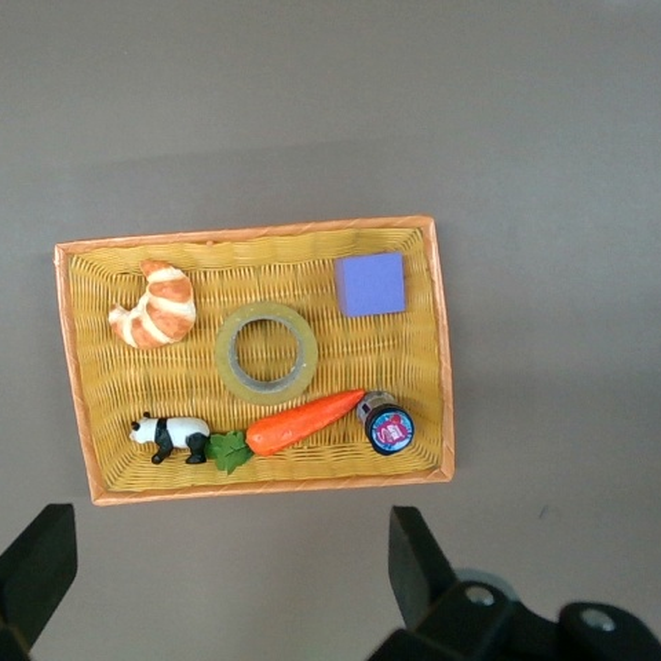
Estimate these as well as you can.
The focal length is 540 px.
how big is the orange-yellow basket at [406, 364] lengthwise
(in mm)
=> The physical length of the orange-yellow basket at [406, 364] comes to roughly 397mm.
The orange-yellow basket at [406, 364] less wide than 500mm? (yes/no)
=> Yes.
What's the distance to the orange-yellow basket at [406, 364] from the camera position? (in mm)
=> The image puts the orange-yellow basket at [406, 364] at a depth of 604mm.
